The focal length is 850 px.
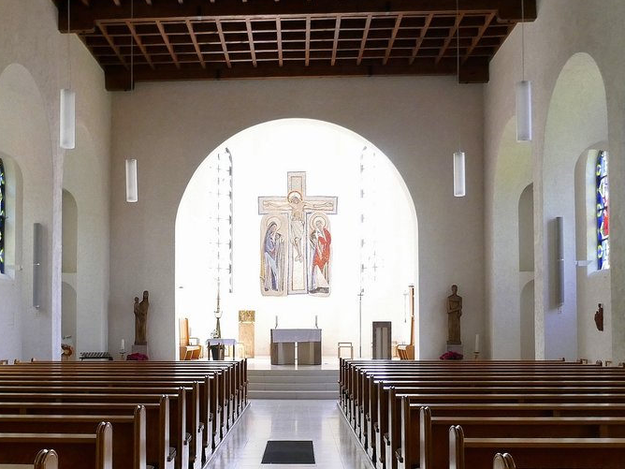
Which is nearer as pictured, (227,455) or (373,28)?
(227,455)

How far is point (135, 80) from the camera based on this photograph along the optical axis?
15.4 metres

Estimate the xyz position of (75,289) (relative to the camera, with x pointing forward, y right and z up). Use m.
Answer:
(15.16, -4.29, -1.00)

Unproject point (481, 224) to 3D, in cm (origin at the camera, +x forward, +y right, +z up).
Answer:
(1552, 300, 17)

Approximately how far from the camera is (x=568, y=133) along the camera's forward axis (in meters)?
11.7

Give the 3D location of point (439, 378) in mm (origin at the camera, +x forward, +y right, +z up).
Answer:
(7216, 1062, -1215)

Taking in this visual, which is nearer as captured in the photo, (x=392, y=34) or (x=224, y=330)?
(x=392, y=34)

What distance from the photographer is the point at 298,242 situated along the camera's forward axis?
22.5 m

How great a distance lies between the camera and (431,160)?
609 inches

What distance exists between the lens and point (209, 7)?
482 inches

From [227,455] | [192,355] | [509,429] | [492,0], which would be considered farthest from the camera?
[192,355]

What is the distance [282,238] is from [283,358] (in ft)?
19.1

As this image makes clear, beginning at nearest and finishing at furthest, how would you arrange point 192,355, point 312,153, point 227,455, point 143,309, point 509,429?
1. point 509,429
2. point 227,455
3. point 143,309
4. point 192,355
5. point 312,153

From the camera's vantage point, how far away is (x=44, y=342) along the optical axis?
477 inches

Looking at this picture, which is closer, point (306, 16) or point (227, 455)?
point (227, 455)

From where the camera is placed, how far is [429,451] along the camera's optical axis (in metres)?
3.86

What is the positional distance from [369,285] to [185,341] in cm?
538

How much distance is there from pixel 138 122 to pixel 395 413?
11075 millimetres

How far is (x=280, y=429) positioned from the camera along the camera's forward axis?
942cm

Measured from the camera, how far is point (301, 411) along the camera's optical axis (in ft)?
38.1

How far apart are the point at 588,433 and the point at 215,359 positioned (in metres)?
13.1

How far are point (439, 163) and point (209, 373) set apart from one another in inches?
341

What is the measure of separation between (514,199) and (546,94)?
368cm
